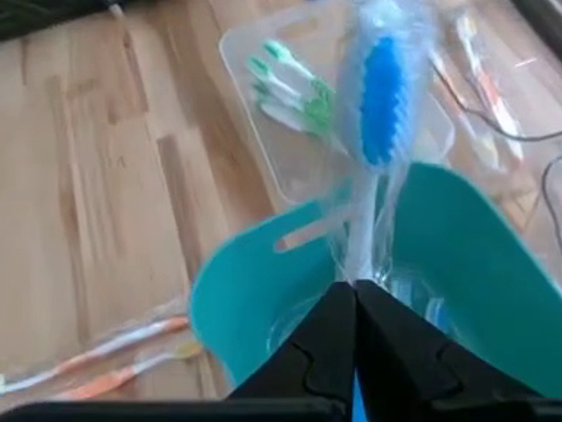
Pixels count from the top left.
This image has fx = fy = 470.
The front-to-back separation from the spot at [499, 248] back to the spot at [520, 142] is 12.7 cm.
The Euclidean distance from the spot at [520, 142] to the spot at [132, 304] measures 36.1 cm.
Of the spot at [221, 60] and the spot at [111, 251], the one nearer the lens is the spot at [111, 251].
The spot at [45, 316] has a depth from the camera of 40.8 cm.
